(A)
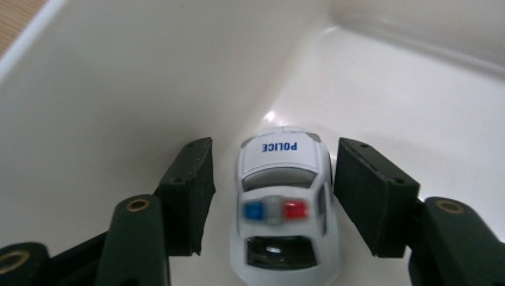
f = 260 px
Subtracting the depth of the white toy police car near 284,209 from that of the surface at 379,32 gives 0.049 m.
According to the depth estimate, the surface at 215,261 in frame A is 0.120 m from the camera.
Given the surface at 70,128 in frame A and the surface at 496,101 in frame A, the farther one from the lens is the surface at 496,101 in frame A.
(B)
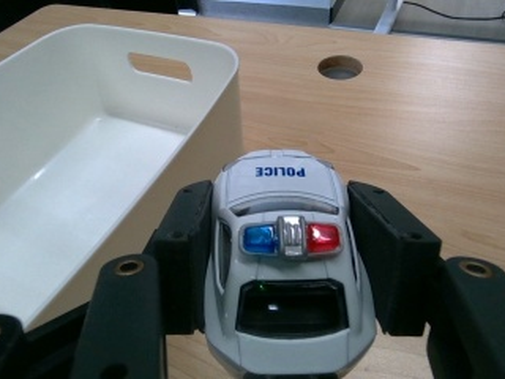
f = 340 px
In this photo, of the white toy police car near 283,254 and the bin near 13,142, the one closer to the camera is the white toy police car.
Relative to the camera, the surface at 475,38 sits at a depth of 1.493 m.
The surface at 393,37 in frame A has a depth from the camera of 0.127 m.
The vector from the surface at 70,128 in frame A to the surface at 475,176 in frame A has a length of 0.145 m.
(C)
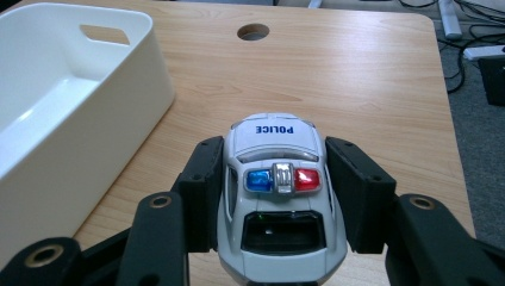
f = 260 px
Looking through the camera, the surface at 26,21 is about 0.301 m away.
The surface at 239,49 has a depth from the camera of 0.368 m.
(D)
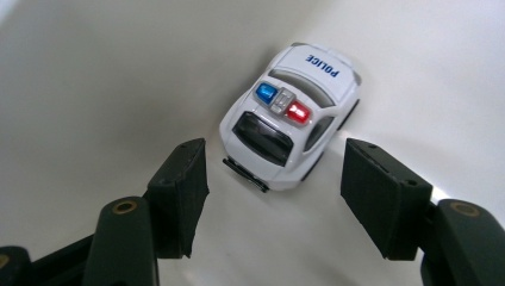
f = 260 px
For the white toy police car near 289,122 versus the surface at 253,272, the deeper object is the surface at 253,272.
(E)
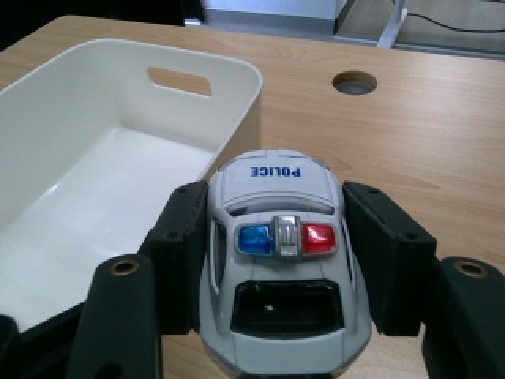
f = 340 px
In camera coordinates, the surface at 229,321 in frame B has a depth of 0.074 m.
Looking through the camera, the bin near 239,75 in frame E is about 0.270 m away.
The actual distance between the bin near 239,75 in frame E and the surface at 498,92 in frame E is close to 0.279 m.
